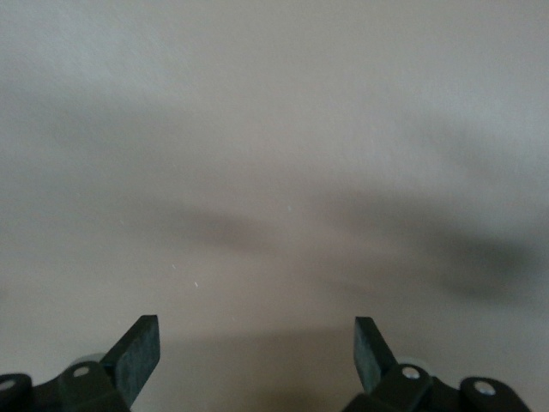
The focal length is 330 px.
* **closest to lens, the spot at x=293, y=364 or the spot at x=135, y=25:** the spot at x=135, y=25
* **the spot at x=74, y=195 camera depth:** 0.283 meters
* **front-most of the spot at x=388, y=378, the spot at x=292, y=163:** the spot at x=388, y=378
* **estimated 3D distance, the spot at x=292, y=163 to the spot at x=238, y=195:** 0.054 meters
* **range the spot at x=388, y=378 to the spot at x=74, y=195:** 0.283 meters
